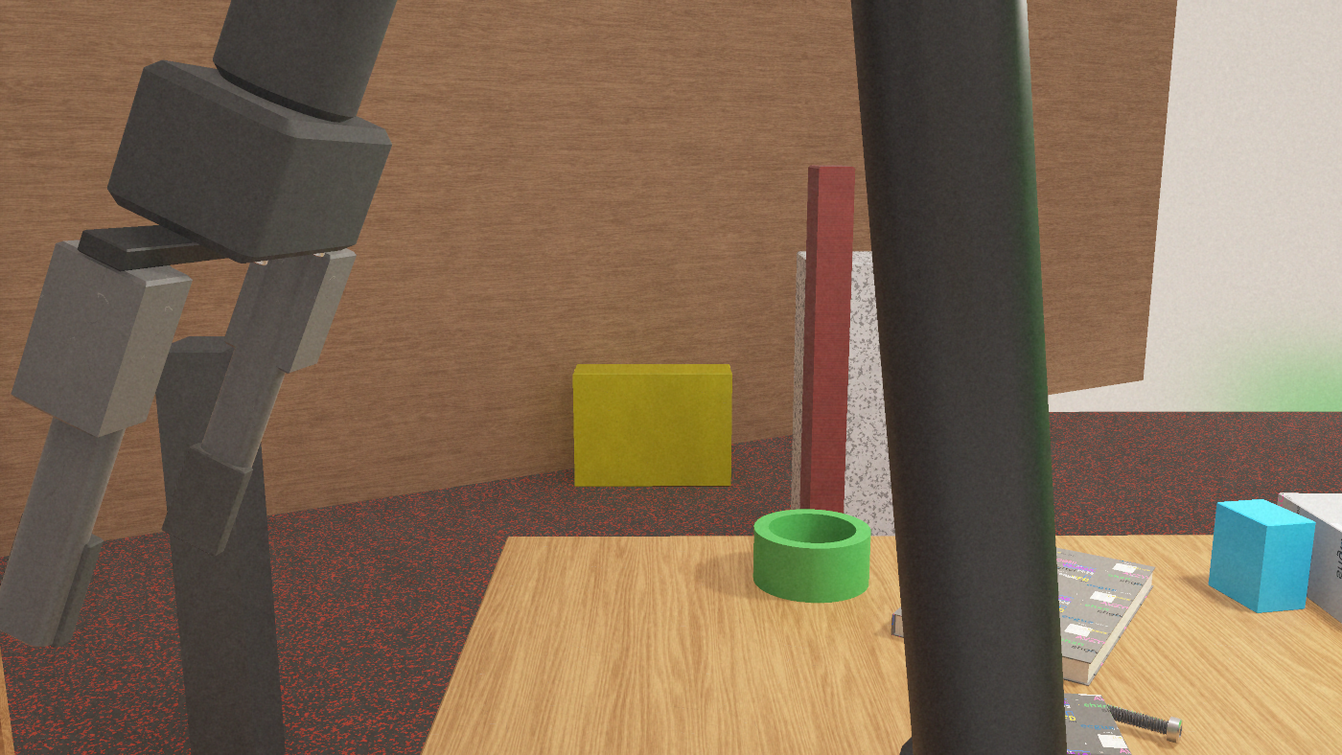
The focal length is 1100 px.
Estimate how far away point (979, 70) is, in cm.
27.3
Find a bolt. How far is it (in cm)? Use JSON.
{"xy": [1149, 722], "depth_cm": 71.2}
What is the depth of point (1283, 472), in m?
4.38
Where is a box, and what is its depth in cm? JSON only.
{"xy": [1261, 555], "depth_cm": 89.2}
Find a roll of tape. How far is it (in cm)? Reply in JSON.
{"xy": [811, 561], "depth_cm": 91.5}
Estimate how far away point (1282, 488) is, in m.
4.18
